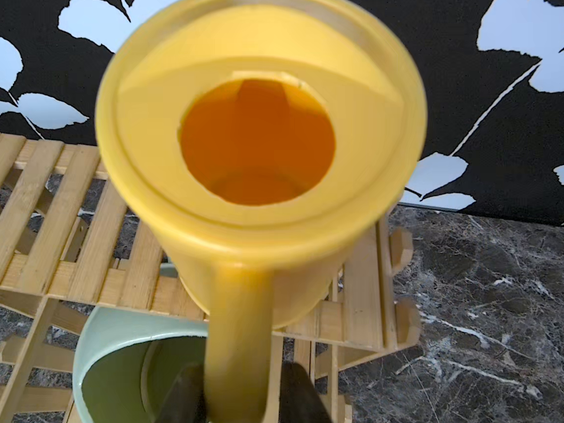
Forward distance along the gripper's pointing direction, fingertips to the shelf rack located at <24, 230>? Answer: To be level with the shelf rack located at <24, 230>, the gripper must still advance 11.9 cm.
How far must the arm move sideways so the gripper is aligned with the shelf rack located at <24, 230>? Answer: Measured sideways from the fingers, the position of the shelf rack located at <24, 230> is 14.1 cm left.
